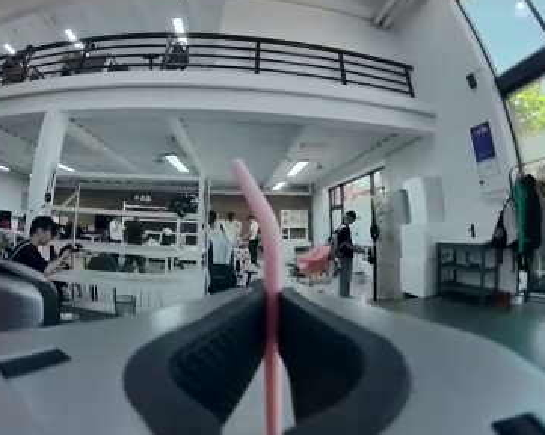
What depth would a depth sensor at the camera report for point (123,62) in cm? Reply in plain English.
About 262 centimeters from the camera.
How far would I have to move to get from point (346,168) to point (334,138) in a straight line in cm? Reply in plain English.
Around 203 centimeters.
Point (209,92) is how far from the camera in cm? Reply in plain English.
About 243 centimeters from the camera.
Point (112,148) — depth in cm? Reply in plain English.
About 432 centimeters.
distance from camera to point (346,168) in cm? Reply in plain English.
586 centimeters from the camera.
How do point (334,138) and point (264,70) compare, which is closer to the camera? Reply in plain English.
The closer one is point (264,70).
